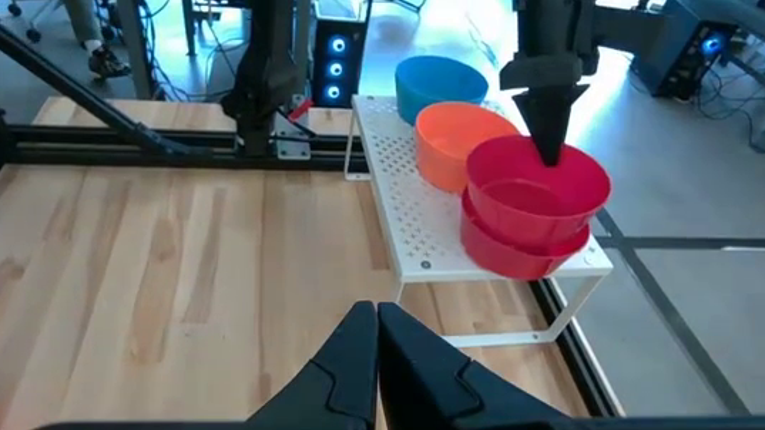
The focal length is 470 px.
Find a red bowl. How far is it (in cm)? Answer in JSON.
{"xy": [536, 200], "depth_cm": 44.0}
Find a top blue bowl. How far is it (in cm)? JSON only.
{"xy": [435, 80], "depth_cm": 62.0}
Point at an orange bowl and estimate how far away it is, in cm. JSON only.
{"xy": [456, 124], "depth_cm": 53.3}
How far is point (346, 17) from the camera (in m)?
2.14
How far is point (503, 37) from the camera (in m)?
3.47
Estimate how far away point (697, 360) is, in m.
1.60
